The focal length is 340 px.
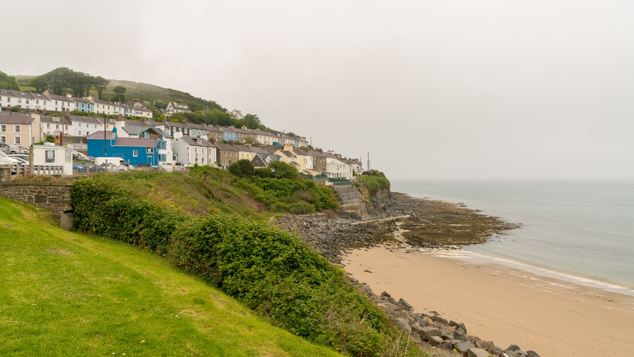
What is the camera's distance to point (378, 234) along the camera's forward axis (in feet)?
121

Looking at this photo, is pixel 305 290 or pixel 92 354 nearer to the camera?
pixel 92 354

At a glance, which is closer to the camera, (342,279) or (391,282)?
(342,279)

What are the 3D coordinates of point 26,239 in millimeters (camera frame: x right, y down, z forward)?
(-8005, 1676, 9383)

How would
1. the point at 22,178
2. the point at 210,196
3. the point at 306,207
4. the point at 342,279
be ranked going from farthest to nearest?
the point at 306,207 > the point at 210,196 > the point at 22,178 > the point at 342,279

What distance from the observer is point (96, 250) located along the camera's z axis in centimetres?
1008

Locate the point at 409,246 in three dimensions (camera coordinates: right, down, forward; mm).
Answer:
(8651, 6422, 31953)

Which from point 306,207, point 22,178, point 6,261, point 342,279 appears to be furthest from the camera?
point 306,207

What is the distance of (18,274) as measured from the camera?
7168mm

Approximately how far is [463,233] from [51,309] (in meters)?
41.8

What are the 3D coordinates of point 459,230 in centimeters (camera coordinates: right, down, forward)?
(1786, 652, 4275)

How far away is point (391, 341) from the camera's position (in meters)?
8.06

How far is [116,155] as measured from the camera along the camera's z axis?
42.8 metres

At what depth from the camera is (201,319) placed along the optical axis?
22.2 ft

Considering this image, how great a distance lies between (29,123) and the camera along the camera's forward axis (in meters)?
50.6

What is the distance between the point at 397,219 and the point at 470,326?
38.0m

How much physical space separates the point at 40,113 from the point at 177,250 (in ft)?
270

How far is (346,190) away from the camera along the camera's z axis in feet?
174

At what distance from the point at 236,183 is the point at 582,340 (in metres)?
37.4

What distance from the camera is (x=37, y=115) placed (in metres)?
54.0

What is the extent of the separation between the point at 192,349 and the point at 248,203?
3258 cm

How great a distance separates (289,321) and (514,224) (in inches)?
2042

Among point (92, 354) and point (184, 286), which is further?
point (184, 286)
